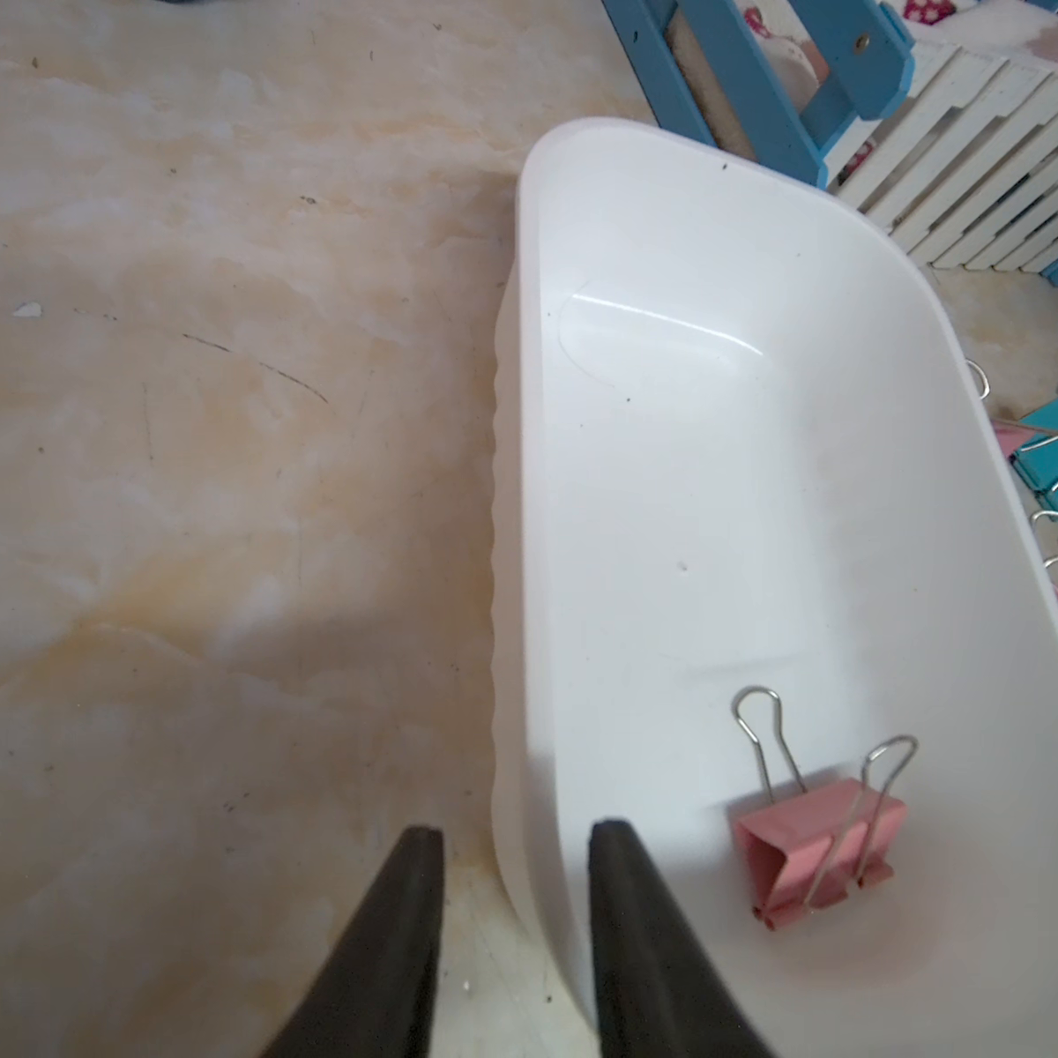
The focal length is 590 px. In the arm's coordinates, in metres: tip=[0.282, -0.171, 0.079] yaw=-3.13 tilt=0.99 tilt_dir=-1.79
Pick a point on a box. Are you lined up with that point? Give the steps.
Box: pixel (800, 477)
Spot straight below the gripper: (420, 856)
Gap right in the picture ~ 0.147 m
Gap up in the picture ~ 0.127 m
Picture right, in the arm's axes = (cos(yaw), sin(yaw)) = (cos(-3.13), sin(-3.13)) = (-1.000, -0.012)
Picture up, in the arm's axes = (-sin(yaw), cos(yaw)) = (0.012, -1.000)
Move = gap right * picture right + gap up * picture up = 0.147 * (-1.000, -0.012) + 0.127 * (0.012, -1.000) = (-0.145, -0.129) m
New position = tip + move = (0.282, -0.171) + (-0.145, -0.129) = (0.137, -0.300) m
Distance to move = sqrt((-0.145)**2 + (-0.129)**2) = 0.194 m
Lined up (within 0.02 m)? 0.194 >= 0.02, so no
